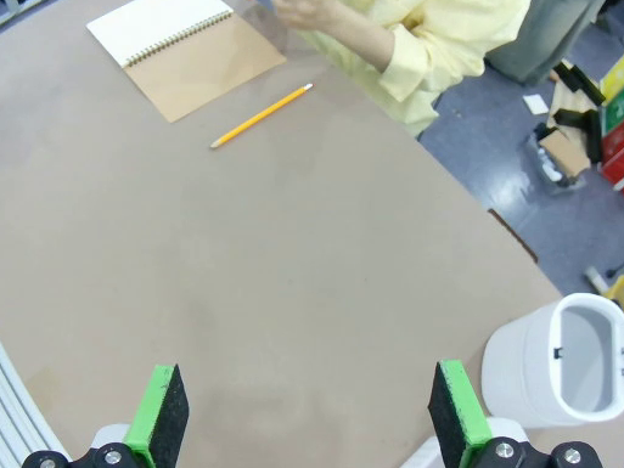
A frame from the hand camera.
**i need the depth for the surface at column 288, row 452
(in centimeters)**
Approximately 42.0 centimetres.

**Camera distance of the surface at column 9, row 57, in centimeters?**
Approximately 57.6 centimetres.

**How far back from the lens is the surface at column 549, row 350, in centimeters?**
Approximately 36.9 centimetres.

